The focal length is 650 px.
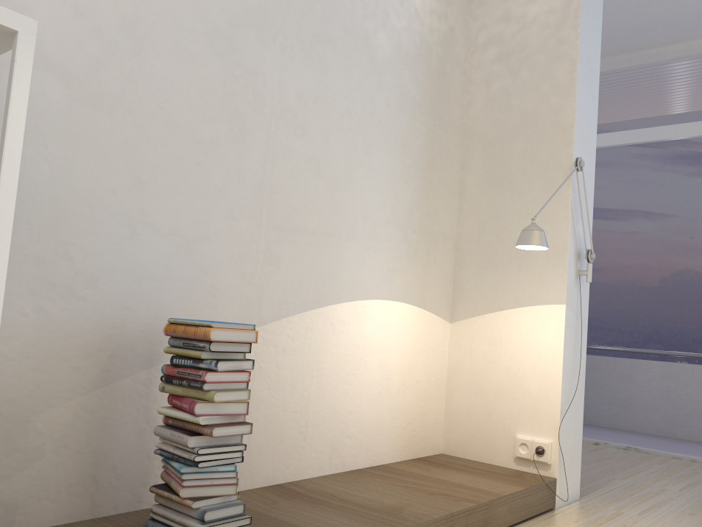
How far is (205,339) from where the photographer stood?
203 centimetres

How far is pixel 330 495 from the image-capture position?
8.97 ft

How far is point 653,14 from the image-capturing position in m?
5.32

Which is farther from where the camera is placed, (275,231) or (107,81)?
(275,231)

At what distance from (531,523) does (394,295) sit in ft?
4.31

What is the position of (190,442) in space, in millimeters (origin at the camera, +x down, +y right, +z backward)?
(552, -493, -2003)

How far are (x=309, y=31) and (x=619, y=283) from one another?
8290mm

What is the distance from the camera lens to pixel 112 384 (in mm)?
2250

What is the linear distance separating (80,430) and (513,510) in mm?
1990

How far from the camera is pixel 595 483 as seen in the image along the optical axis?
4.17 meters

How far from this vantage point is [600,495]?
3.85 metres

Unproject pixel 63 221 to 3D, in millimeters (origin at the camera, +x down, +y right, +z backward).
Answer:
(-135, -933, -2115)

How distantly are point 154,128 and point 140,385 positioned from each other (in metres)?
0.93

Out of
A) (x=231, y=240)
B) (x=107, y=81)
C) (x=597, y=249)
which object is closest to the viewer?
(x=107, y=81)

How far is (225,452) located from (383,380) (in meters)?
1.51

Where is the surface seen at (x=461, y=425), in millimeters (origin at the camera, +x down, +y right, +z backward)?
(955, 650, -3851)

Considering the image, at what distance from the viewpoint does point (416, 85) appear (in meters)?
3.70

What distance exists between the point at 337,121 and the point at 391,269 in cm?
85

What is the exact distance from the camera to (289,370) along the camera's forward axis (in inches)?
115

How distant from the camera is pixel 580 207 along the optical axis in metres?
3.61

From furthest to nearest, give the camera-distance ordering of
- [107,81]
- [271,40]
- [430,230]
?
[430,230]
[271,40]
[107,81]

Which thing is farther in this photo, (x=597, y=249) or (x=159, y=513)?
(x=597, y=249)

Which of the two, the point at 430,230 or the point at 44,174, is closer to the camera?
the point at 44,174
